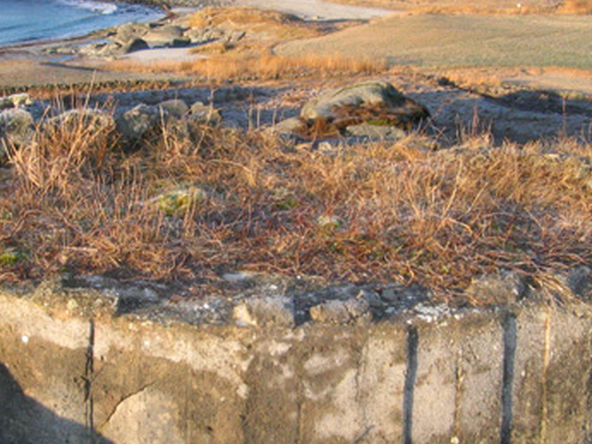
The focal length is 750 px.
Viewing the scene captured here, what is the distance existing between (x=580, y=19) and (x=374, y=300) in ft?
102

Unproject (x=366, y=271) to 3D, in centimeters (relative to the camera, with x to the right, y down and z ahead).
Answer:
(37, 26, 397)

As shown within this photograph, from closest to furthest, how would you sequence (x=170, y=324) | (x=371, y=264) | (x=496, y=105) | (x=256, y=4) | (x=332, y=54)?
(x=170, y=324) < (x=371, y=264) < (x=496, y=105) < (x=332, y=54) < (x=256, y=4)

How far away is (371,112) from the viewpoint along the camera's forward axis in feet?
40.5

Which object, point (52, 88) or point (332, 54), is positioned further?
point (332, 54)

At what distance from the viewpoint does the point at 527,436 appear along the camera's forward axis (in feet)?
11.9

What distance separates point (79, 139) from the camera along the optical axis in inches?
210

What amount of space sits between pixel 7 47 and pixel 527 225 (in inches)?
1250

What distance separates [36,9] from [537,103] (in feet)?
135

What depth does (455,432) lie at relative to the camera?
3.52 m

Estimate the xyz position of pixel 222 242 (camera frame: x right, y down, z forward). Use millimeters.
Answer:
(-413, 114, 4194)

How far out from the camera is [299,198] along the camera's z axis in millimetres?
4981

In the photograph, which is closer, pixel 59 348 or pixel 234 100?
pixel 59 348

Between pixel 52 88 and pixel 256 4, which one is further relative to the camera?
pixel 256 4

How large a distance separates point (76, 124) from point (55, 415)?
2678mm

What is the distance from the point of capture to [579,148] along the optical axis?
6.36 meters

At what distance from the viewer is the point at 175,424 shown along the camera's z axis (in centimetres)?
339

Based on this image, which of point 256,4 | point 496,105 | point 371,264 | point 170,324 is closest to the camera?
point 170,324

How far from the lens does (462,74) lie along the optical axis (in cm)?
1922

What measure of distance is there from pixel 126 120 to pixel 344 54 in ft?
58.5

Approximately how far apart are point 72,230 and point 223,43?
81.6ft

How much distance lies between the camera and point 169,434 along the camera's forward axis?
3401 mm

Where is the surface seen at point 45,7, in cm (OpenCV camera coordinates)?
(-1681, -1439, 4991)
